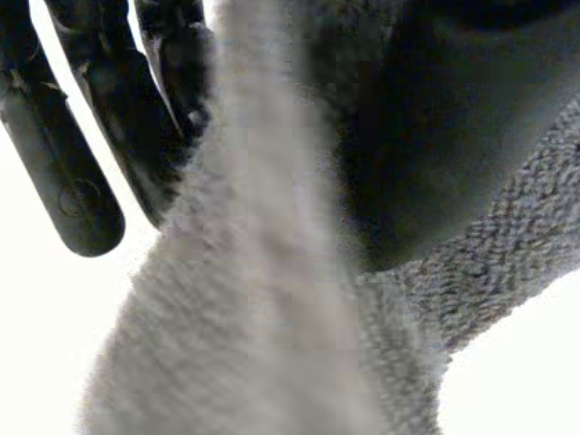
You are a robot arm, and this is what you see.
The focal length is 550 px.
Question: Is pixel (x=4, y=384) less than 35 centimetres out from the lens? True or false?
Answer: false

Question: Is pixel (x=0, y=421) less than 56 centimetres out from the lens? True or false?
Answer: true

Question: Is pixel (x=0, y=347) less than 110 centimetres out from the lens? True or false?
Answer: true

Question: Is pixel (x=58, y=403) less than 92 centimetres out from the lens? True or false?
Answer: true

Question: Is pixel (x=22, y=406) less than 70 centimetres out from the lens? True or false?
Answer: true

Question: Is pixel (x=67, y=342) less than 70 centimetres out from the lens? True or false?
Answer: true

